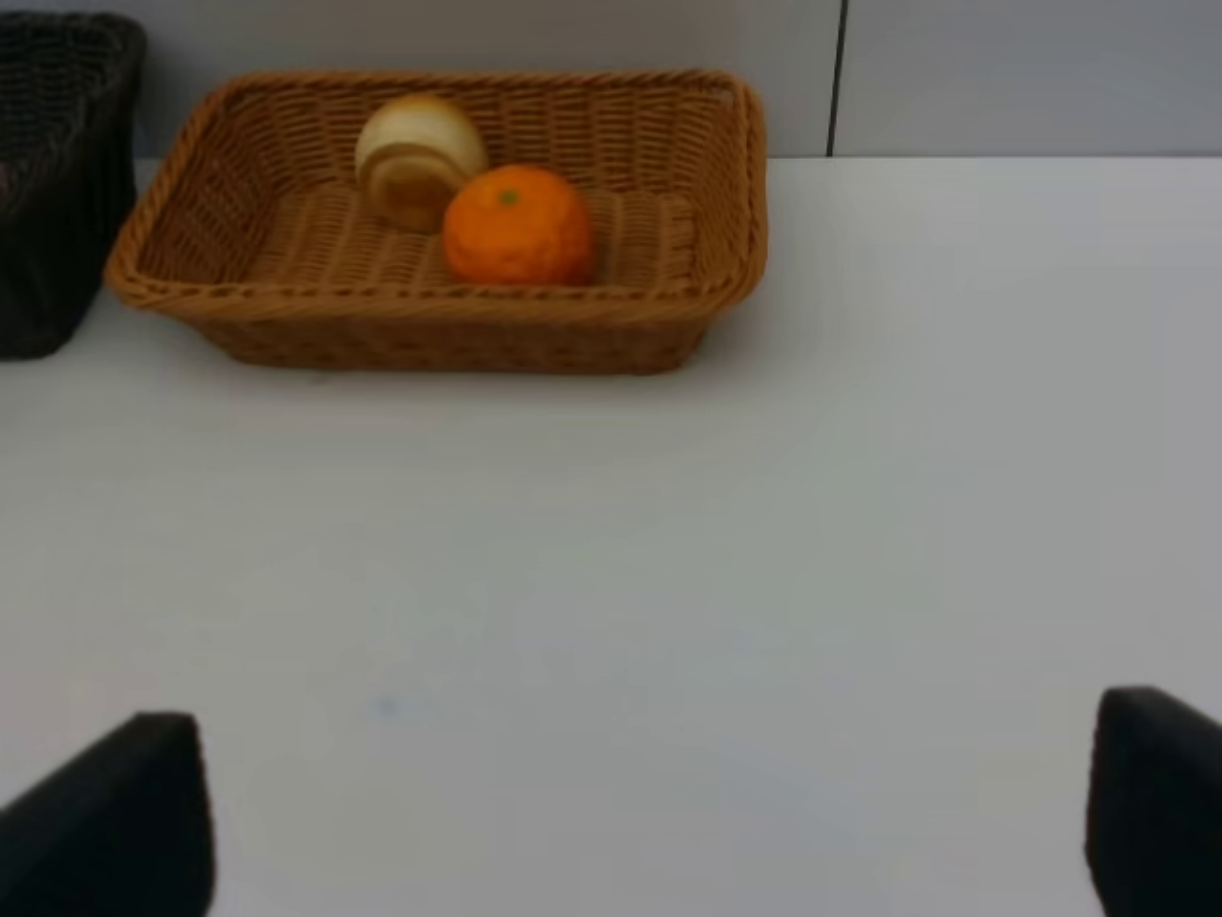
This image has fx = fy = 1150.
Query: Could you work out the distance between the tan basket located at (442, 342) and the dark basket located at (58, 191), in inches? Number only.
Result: 7.4
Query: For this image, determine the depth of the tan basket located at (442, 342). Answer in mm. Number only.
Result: 521
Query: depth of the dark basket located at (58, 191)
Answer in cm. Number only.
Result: 52.7
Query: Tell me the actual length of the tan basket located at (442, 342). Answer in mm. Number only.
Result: 291
